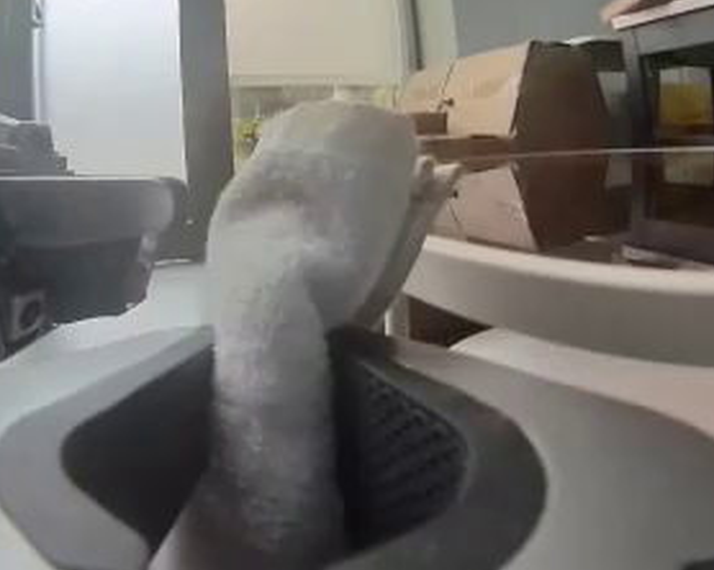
The scene depth at the spot at x=258, y=417 is 10.0 cm.
The straight-line distance between the spot at x=576, y=47 and the spot at x=512, y=163 is 49.6 cm.
The range from the camera to the spot at x=512, y=163 is 62.5 cm.
The vector from the spot at x=57, y=57 to the spot at x=34, y=65 has a length of 10.0 cm.
